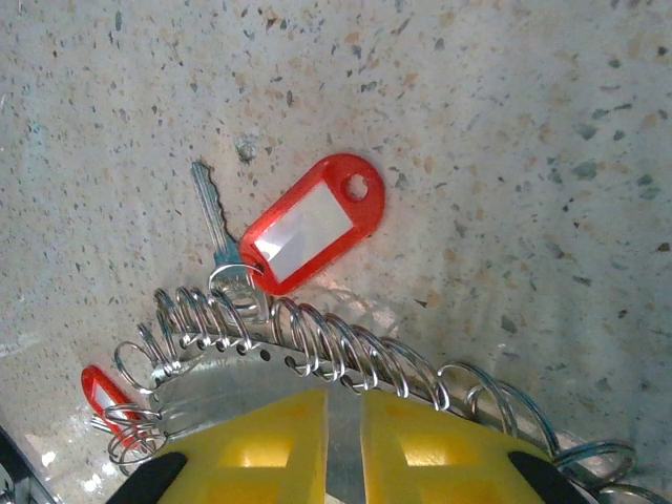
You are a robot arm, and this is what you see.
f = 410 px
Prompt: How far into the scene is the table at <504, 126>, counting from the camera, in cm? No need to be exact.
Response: 8 centimetres

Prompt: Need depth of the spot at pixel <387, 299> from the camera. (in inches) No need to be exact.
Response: 4 inches

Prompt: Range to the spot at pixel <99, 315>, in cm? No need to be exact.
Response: 18 centimetres

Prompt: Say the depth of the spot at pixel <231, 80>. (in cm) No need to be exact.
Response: 11 centimetres

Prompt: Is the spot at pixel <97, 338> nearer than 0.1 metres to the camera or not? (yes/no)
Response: no

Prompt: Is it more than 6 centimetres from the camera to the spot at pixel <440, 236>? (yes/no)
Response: yes

